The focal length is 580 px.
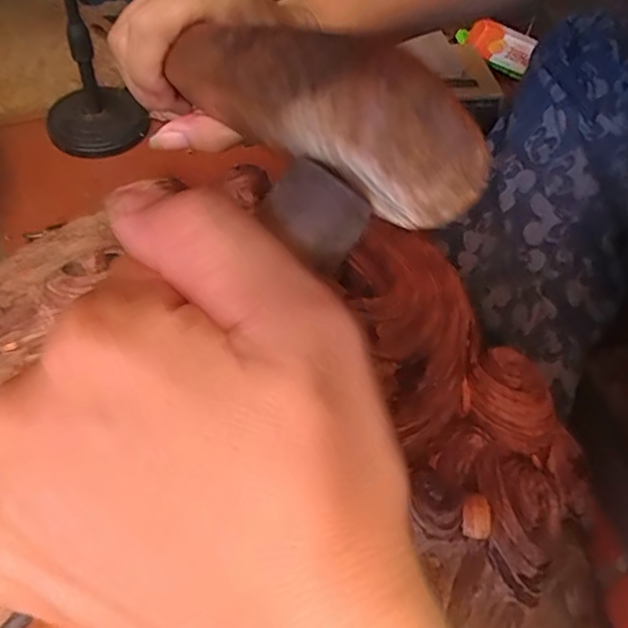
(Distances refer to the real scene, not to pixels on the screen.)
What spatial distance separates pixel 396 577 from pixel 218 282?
6.2cm

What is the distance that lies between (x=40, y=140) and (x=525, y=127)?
504 millimetres

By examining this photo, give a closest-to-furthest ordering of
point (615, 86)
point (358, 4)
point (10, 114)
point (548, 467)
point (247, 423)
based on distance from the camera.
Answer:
point (247, 423), point (548, 467), point (358, 4), point (615, 86), point (10, 114)

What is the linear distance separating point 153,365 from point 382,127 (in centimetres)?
6.0

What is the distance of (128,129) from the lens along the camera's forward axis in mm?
626

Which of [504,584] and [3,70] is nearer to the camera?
[504,584]

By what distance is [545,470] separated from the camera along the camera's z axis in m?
0.265

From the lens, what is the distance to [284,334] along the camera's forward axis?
10.4 centimetres

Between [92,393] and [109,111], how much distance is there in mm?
603

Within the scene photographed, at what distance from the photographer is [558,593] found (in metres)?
0.246

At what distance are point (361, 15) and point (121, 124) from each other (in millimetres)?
412

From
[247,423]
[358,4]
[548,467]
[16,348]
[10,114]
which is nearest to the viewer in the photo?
[247,423]

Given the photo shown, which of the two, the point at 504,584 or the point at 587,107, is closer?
the point at 504,584

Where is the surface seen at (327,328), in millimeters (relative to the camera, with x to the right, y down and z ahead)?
(2, 2, 107)

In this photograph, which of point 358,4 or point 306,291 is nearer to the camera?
point 306,291

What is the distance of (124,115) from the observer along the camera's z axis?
24.60 inches

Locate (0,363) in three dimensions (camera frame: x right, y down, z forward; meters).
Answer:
(-0.118, 0.018, 0.215)

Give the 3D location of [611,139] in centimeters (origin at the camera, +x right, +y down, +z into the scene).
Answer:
(22.8, -13.5, 44.7)

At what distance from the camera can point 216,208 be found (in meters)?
0.111

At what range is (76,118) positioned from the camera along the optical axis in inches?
24.07

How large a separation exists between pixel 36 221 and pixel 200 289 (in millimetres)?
520

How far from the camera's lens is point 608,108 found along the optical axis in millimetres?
453

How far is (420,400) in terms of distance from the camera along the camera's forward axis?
0.791 ft
